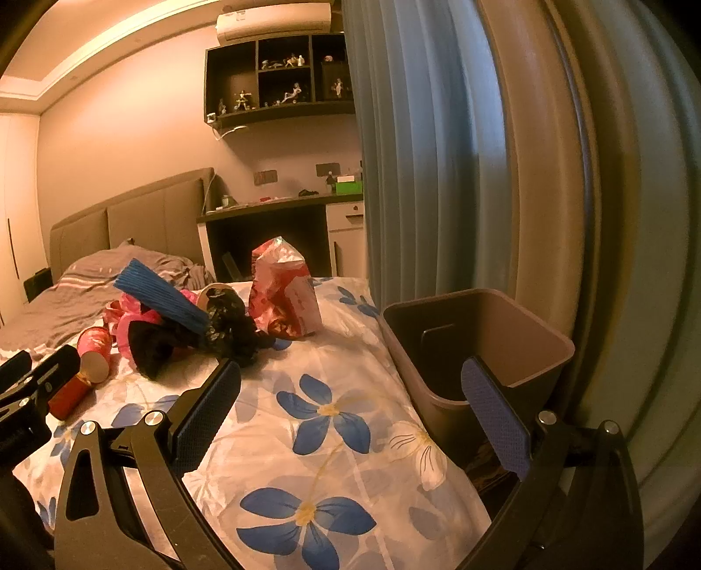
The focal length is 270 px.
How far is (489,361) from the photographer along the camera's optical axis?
1.481ft

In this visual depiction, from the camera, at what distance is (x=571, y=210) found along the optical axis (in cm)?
29.4

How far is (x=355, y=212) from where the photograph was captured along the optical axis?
142.2 centimetres

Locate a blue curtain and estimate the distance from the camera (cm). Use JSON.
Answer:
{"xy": [420, 153], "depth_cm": 72.6}

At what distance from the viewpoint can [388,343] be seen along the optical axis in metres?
0.365

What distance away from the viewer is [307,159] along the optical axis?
179.8 centimetres

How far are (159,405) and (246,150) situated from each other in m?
1.899

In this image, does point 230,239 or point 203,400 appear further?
point 230,239

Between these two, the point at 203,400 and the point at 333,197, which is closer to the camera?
the point at 203,400

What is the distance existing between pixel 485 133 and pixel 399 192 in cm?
46.5

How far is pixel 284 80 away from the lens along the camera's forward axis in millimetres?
1396

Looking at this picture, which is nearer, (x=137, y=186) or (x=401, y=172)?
(x=401, y=172)

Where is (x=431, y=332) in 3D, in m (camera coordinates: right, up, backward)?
(0.145, -0.079, -0.460)

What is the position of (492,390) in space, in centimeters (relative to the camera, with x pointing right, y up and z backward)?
(4.9, -3.5, -7.9)

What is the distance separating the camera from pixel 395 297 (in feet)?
3.767

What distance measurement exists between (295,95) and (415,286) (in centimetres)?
148.4

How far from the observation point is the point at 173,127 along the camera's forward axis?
1.447m

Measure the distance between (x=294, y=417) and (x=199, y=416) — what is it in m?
0.192
